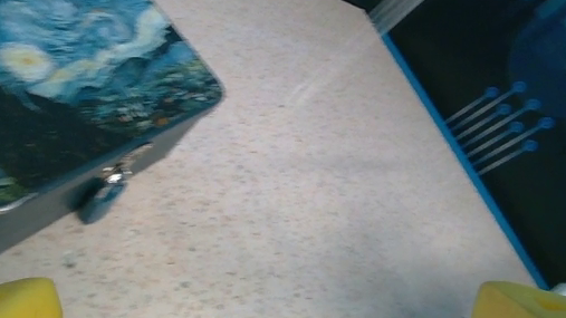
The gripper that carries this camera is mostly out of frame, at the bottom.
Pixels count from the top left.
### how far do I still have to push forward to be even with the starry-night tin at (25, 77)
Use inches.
4.8

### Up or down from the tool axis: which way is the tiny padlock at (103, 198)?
down

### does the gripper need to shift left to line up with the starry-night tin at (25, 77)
Yes.

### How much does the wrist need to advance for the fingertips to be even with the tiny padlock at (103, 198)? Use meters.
0.135

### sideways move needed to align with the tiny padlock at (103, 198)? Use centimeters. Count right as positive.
-9.2

